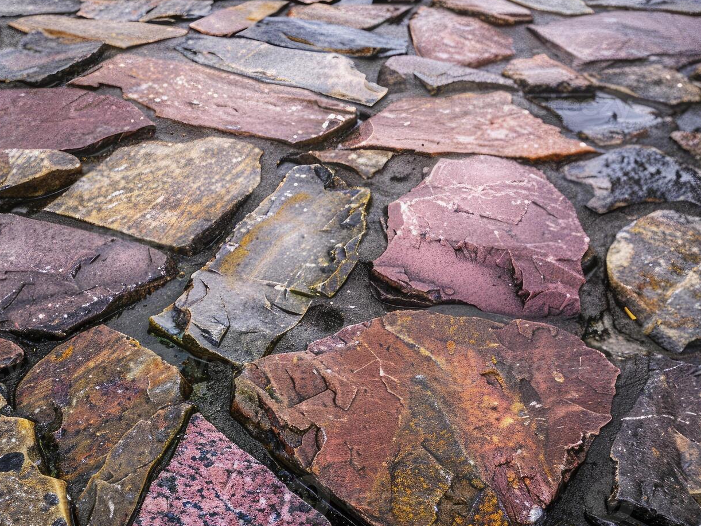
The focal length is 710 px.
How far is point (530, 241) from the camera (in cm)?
71.1
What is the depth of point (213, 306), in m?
0.642
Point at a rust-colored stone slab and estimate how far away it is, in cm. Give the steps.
Pixel: (223, 100)
Opposite edges: (75, 80), (351, 124)
Apparent span = sqrt((351 - 75)^2 + (124 - 80)^2) = 279 px
True span: about 37.5 cm
Depth = focal length * true span / apparent span = 710 * 37.5 / 279 = 95.4 cm
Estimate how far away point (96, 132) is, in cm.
86.5
